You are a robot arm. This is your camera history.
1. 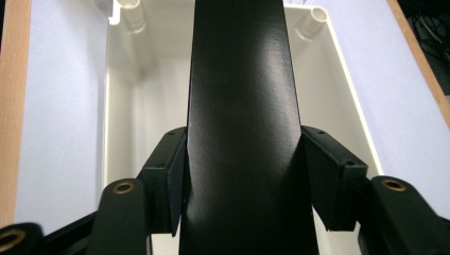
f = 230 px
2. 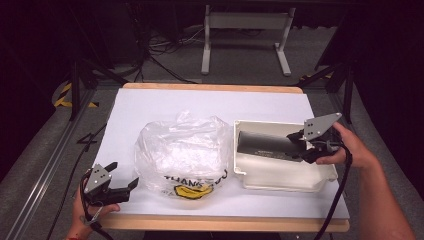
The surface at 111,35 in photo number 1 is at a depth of 18 centimeters.
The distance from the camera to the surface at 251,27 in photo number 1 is 11 centimeters.
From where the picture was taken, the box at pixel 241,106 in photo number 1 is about 9 centimeters away.
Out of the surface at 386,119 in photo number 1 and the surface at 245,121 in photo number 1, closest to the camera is the surface at 245,121 in photo number 1.
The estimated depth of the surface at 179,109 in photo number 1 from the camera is 24 centimeters.
